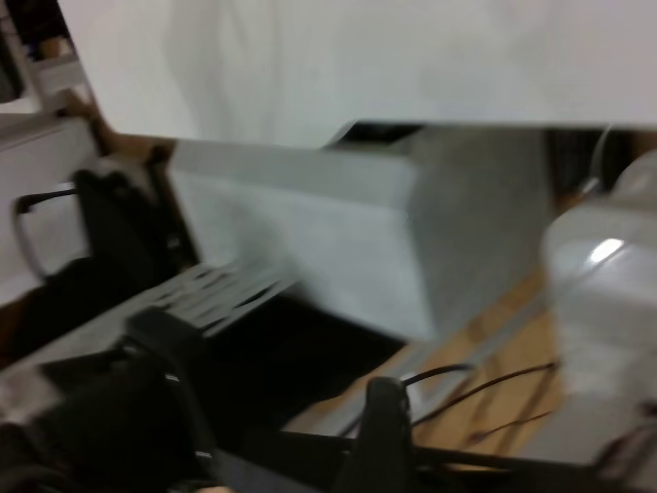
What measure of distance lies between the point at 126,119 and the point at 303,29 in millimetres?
406

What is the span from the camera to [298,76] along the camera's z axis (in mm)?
494

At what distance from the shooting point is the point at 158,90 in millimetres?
693

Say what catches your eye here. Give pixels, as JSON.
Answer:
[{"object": "grey box", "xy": [349, 236]}]

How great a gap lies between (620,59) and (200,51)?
399 mm

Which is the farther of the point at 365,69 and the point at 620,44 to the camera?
the point at 365,69

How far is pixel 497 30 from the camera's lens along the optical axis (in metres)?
0.342

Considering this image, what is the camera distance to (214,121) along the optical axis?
2.070 feet

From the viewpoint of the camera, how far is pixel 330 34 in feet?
1.460

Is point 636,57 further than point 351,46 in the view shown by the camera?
No

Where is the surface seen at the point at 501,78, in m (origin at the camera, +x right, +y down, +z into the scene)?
(0.100, -0.098, 0.354)

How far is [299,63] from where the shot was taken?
0.486 metres

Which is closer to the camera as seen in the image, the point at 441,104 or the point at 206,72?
the point at 441,104

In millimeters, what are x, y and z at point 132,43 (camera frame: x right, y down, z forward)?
(-207, -227, 686)

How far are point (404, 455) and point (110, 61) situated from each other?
2.475ft

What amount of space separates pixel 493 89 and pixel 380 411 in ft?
0.967

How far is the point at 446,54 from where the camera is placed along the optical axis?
376 mm

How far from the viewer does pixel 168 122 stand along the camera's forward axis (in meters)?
0.708
